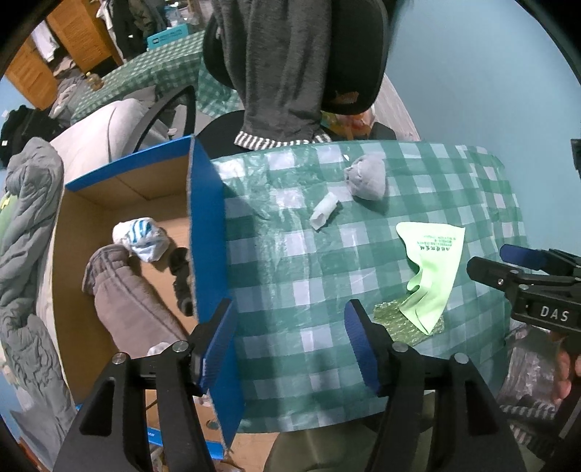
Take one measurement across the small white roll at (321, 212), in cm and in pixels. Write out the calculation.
True size ≈ 5.1 cm
Endpoints: (312, 227), (334, 194)
Size in the image = √((334 − 312)² + (227 − 194)²) = 40 px
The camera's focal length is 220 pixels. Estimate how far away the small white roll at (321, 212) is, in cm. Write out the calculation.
Distance from the camera = focal length × true size ÷ size in the image = 220 × 5.1 ÷ 40 = 28.1 cm
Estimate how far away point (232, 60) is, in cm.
39.6
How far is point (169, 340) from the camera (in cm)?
21.9
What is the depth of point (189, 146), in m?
0.189
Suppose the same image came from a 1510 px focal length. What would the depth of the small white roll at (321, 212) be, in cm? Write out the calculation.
Distance from the camera = focal length × true size ÷ size in the image = 1510 × 5.1 ÷ 40 = 192.5 cm
